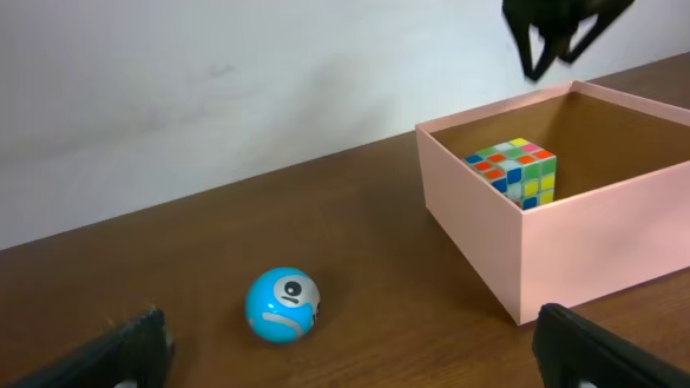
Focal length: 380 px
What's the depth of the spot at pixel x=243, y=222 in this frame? The depth is 50.5 cm.
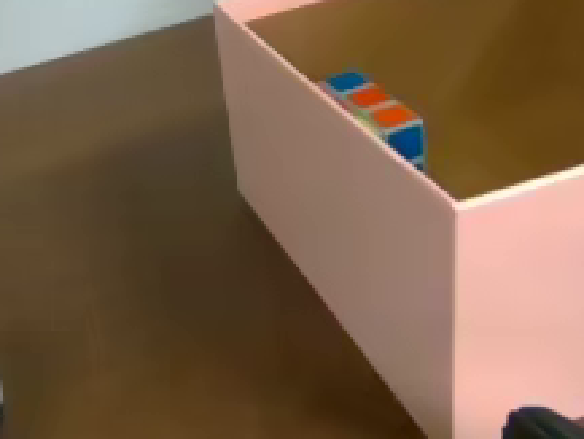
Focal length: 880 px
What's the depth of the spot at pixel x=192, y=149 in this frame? The depth is 48.9 cm.
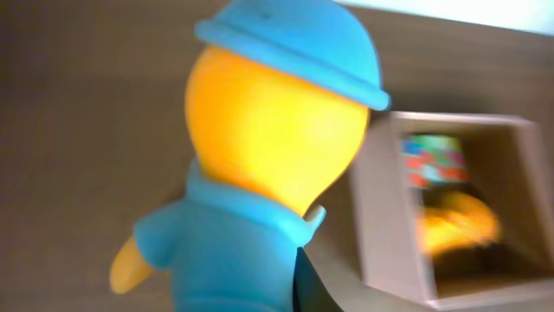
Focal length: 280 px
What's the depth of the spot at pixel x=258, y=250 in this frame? The depth is 7.4 cm.
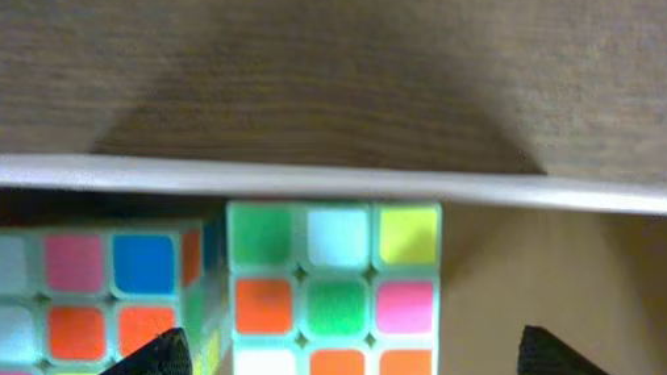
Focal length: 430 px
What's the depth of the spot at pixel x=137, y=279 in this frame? The depth is 11.2 cm.
